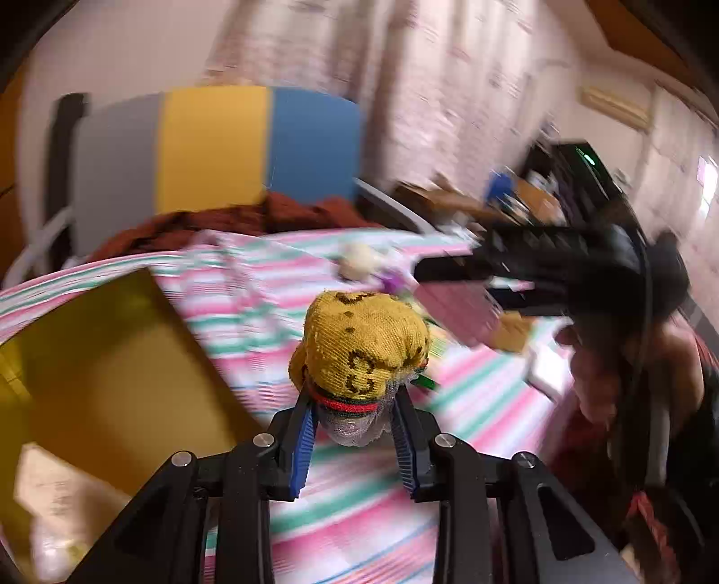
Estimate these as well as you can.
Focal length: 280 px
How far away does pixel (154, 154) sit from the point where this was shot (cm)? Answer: 60.8 cm
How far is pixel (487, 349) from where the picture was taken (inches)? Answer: 14.5 in
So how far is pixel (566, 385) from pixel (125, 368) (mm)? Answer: 593 mm
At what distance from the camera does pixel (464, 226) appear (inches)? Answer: 46.8 in
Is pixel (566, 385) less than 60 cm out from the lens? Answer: Yes
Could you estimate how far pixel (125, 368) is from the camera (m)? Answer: 0.211 m
